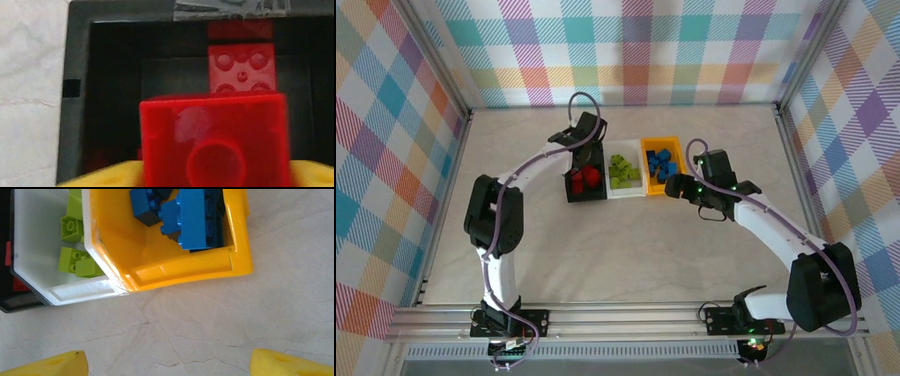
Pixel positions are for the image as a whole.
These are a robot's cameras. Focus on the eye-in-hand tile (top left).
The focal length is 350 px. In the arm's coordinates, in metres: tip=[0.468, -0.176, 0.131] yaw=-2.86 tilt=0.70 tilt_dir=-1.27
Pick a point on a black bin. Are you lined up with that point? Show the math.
Black bin: pixel (77, 100)
Where the gripper would land, going straight down: (217, 179)
Gap right in the picture ≈ -0.052 m
Gap up in the picture ≈ 0.023 m
Picture right, in the arm's axes = (cos(yaw), sin(yaw)) = (cos(-2.86), sin(-2.86)) = (-0.961, -0.278)
Picture up, in the arm's axes = (-sin(yaw), cos(yaw)) = (0.278, -0.961)
Move = gap right × picture right + gap up × picture up = -0.052 × (-0.961, -0.278) + 0.023 × (0.278, -0.961) = (0.056, -0.008) m
Goal = tip + move = (0.468, -0.176) + (0.056, -0.008) = (0.524, -0.184) m
Length of the move = √(0.056² + (-0.008)²) = 0.057 m
Lined up (within 0.02 m)? 0.057 ≥ 0.02, so no
